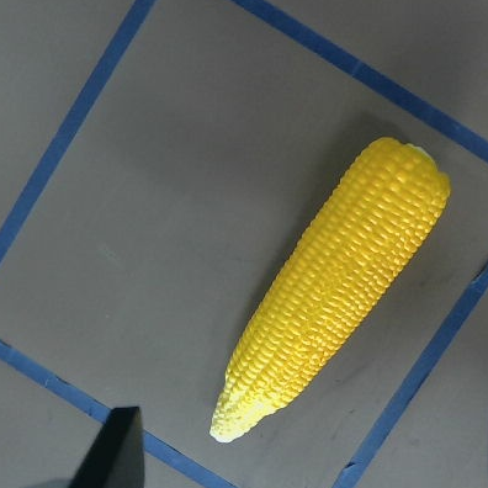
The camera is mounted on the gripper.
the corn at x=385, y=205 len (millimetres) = 181
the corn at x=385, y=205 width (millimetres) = 46
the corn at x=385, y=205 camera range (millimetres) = 268
